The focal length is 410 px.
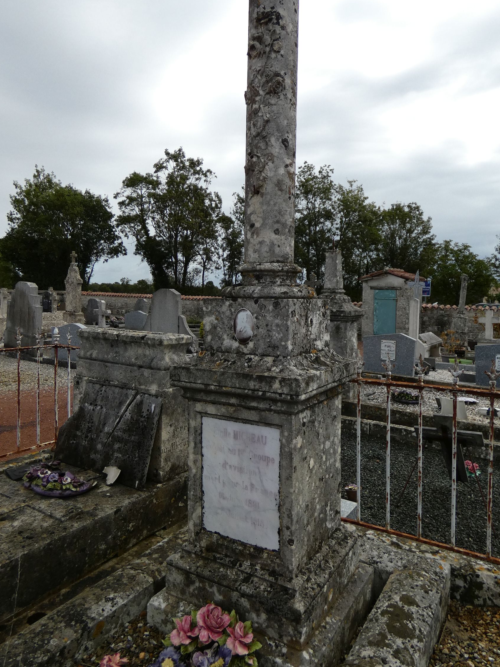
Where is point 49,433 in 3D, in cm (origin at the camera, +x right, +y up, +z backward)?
(-304, -150, -634)

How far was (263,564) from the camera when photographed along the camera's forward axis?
194 cm

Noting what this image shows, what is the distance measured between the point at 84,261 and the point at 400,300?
3249 centimetres

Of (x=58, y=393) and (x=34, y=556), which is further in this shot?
(x=58, y=393)

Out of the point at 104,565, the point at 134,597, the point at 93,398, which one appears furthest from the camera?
the point at 93,398

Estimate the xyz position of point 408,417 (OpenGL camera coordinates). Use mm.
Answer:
(2437, -1278, -6278)

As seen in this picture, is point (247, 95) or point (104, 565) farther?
point (104, 565)

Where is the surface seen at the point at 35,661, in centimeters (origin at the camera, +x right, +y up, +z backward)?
(-87, -133, -175)

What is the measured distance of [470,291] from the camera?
115 ft

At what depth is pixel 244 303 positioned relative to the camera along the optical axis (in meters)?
1.94

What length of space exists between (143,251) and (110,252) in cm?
666

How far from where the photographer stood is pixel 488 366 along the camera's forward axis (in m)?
8.79

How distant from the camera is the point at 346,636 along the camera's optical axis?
2.02 m

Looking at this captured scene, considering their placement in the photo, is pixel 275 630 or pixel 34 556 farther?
pixel 34 556

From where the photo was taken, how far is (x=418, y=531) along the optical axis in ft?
8.27

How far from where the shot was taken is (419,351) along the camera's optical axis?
10.5 m

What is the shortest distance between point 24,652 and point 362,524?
201 cm

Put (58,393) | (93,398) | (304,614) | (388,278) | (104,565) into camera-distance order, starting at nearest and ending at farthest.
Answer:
(304,614) → (104,565) → (93,398) → (58,393) → (388,278)

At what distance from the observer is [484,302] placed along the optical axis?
80.3 ft

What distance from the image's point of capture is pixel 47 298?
27.0 meters

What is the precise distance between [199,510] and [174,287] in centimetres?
3405

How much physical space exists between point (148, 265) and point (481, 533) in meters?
35.3

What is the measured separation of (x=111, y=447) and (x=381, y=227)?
3666cm
